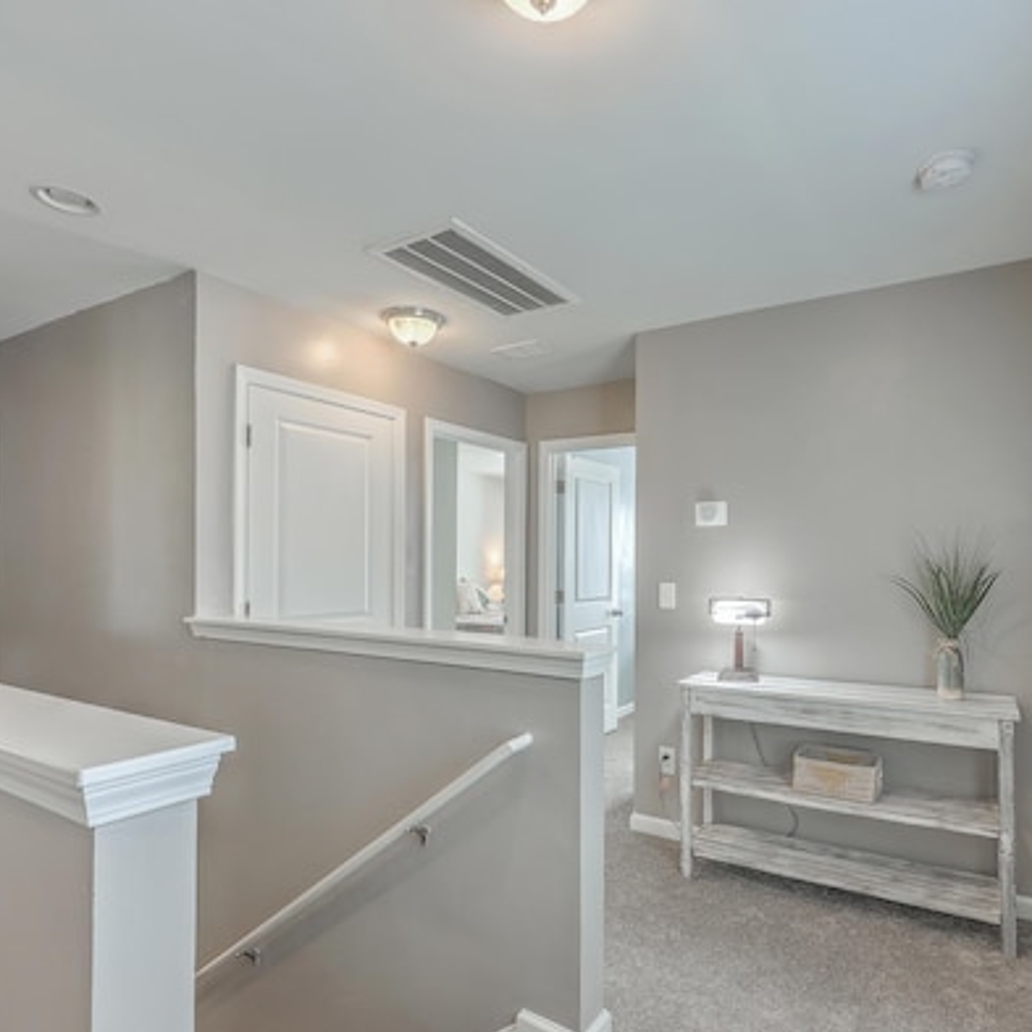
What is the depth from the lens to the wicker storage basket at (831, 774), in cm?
264.5
